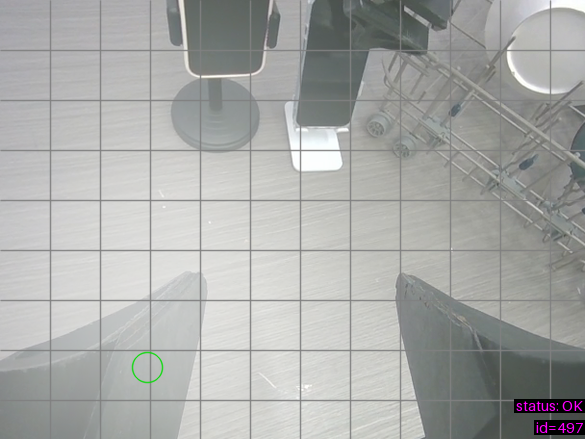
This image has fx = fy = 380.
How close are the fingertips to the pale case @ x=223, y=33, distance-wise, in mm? 267 millimetres.
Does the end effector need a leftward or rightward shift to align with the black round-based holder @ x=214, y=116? Left, no doubt.
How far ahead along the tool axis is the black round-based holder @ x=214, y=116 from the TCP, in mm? Approx. 336 millimetres.
